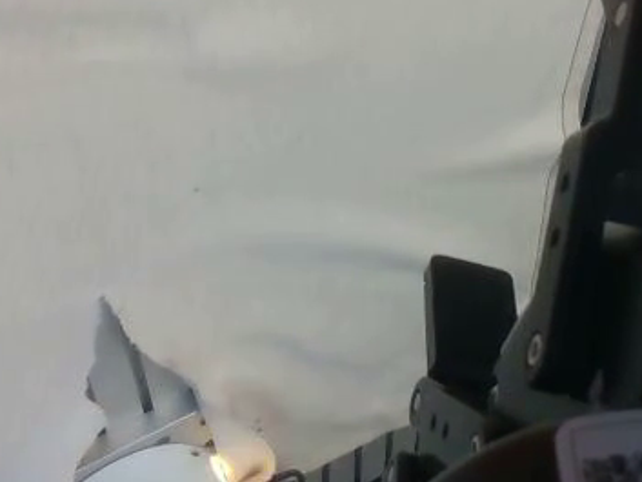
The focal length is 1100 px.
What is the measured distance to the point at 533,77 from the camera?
0.850 m

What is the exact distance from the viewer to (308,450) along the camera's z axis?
1.092 m

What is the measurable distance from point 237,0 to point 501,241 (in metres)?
0.437

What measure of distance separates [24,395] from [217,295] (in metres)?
0.151

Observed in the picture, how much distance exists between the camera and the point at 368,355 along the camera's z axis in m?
1.022

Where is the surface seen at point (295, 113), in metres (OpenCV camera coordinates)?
(-0.017, -0.085, 0.740)

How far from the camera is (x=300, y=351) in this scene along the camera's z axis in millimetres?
953

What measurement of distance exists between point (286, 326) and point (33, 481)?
0.224 metres

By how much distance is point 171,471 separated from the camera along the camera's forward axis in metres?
0.902

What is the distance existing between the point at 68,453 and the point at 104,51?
35.5cm

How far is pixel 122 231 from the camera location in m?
0.733

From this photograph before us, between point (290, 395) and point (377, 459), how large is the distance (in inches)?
9.49

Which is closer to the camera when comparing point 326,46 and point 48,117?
point 48,117

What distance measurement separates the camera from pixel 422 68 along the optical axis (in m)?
0.775

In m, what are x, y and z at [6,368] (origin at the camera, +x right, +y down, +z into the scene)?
(-0.211, 0.086, 0.768)

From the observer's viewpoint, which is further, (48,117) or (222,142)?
(222,142)

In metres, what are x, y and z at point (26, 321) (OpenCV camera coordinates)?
(-0.192, 0.053, 0.746)

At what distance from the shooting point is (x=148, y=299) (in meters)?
0.796

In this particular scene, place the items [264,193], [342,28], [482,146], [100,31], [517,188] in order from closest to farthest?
[100,31], [342,28], [264,193], [482,146], [517,188]

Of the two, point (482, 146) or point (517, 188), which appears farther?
point (517, 188)

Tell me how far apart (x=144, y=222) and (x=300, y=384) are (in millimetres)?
308

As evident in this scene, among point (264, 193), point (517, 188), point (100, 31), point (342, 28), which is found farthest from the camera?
point (517, 188)

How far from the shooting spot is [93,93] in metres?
0.642
